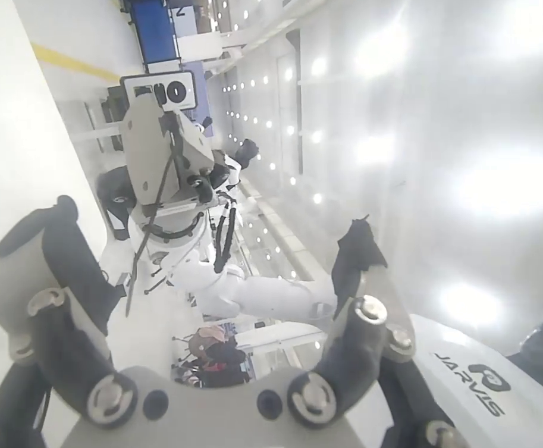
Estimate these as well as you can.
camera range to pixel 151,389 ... 5.8 centimeters
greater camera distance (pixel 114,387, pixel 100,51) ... Pixel 100,51
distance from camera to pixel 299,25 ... 602.1 centimeters
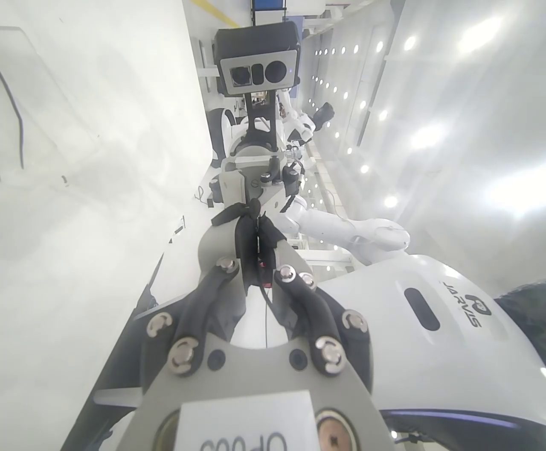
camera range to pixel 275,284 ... 8.4 centimeters
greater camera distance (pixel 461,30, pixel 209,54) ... Pixel 461,30
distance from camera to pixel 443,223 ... 367.4 centimeters
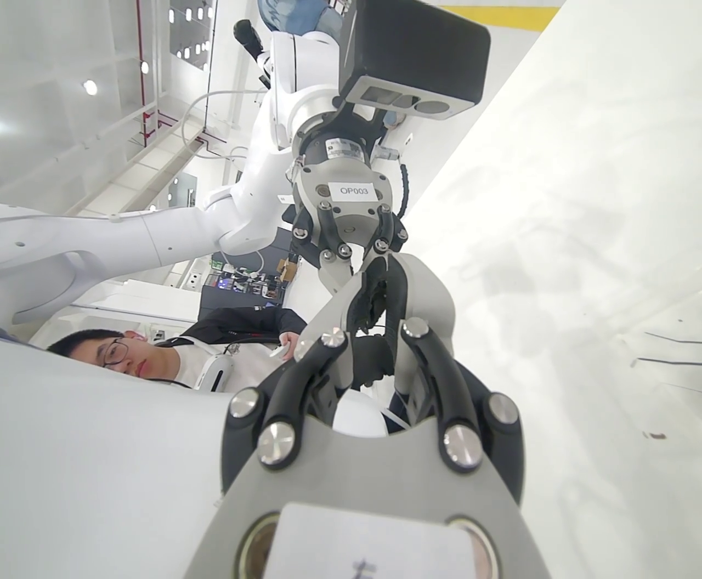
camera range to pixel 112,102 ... 434.8 centimeters
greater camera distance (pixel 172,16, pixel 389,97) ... Pixel 172,16
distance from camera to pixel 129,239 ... 36.1 centimeters
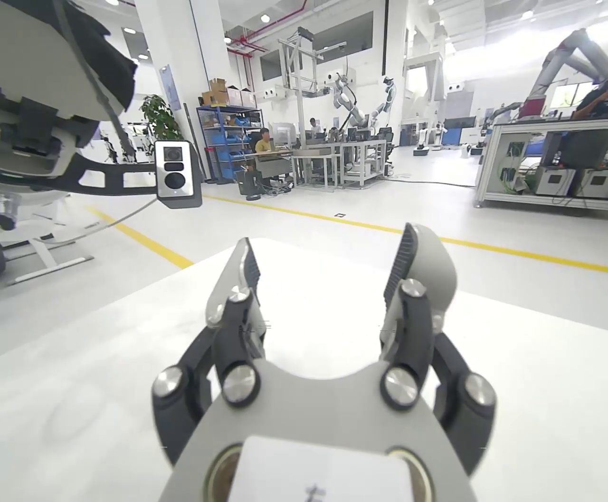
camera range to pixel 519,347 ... 26.0 centimeters
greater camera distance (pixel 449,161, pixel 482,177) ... Pixel 449,161
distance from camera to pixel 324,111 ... 447.5 centimeters
